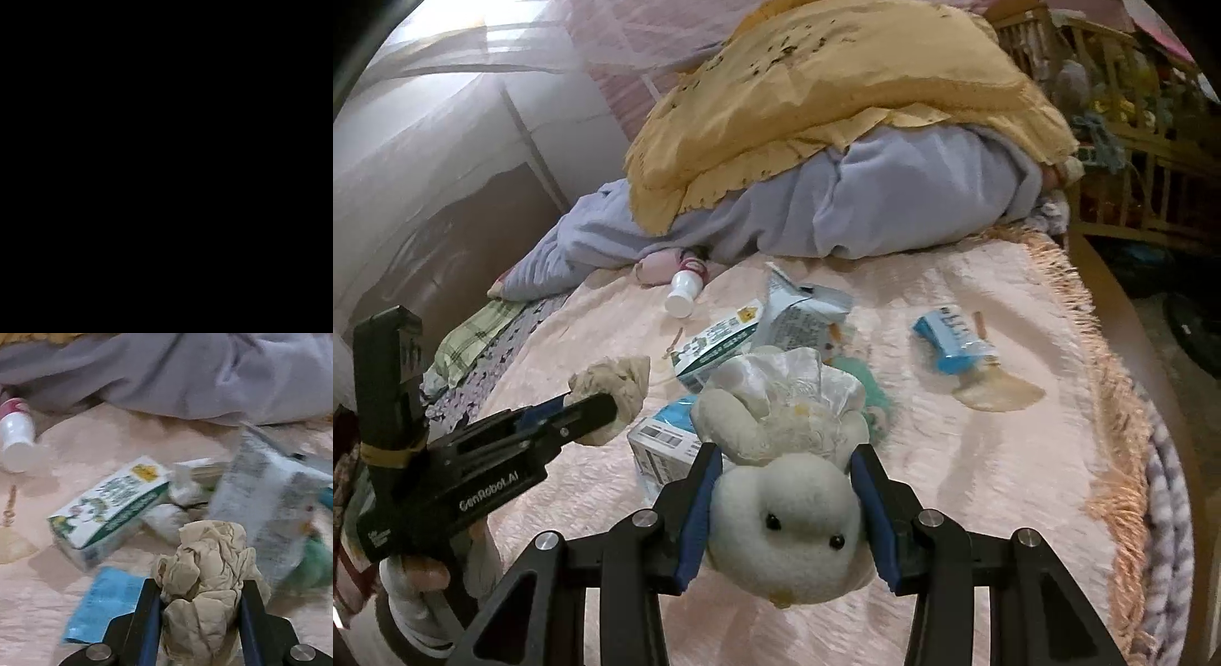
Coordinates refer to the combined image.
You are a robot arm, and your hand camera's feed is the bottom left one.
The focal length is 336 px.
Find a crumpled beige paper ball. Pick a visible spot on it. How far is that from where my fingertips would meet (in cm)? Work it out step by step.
Where the fingertips would meet: pixel (198, 597), depth: about 13.1 cm
Crumpled beige paper ball: pixel (204, 586), depth: about 10.7 cm
Ahead = object depth - fingertip depth = 10.7 - 13.1 = -2.4 cm
Right of the fingertips: about 0.2 cm
Down from the fingertips: about -1.0 cm
Total distance = sqrt(ahead^2 + right^2 + down^2) = sqrt((-2.4)^2 + 0.2^2 + (-1.0)^2) = 2.6 cm
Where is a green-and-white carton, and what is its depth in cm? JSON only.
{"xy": [111, 509], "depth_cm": 27.4}
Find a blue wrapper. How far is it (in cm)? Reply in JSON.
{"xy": [109, 602], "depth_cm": 22.0}
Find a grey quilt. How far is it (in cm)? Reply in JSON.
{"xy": [204, 373], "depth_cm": 35.8}
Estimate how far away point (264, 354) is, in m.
0.314
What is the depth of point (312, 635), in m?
0.238
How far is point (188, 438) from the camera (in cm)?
39.5
